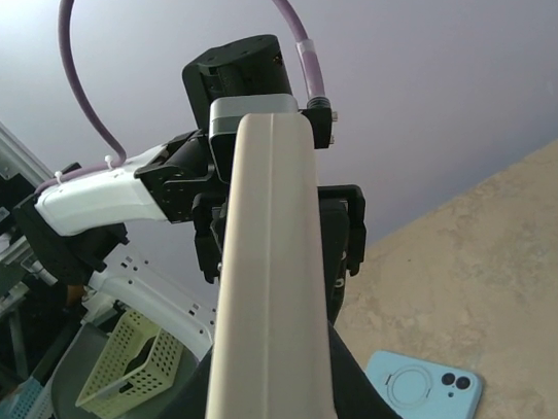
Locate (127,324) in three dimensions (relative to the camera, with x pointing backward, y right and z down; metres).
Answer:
(-1.061, -0.400, 0.303)

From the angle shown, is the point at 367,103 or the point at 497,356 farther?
the point at 367,103

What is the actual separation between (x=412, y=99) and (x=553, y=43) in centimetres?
23.6

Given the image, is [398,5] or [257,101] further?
[398,5]

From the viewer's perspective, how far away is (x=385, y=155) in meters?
0.75

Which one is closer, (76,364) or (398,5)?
(398,5)

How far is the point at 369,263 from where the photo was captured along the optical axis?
0.74 meters

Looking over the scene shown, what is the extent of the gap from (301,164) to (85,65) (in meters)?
0.73

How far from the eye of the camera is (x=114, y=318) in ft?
4.25

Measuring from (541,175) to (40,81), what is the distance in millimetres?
861

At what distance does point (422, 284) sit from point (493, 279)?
4.10 inches

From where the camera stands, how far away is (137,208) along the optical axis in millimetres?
375

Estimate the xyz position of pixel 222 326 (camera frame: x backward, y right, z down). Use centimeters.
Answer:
(-6.6, -0.9, 1.9)

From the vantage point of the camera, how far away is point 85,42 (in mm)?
673

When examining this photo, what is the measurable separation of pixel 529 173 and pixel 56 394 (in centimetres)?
108.4

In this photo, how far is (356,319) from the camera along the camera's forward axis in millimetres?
645

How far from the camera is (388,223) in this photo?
809 mm

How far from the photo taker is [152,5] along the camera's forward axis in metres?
0.64

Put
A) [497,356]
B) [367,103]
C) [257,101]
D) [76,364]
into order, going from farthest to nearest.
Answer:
[76,364] > [367,103] > [497,356] > [257,101]

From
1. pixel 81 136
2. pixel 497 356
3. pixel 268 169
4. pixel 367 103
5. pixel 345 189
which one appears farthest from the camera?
pixel 81 136

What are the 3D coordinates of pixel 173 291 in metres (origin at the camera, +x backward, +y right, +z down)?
(-0.519, -0.135, 0.105)

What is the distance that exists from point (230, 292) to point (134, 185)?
314 millimetres

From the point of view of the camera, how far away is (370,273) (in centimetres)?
71.2
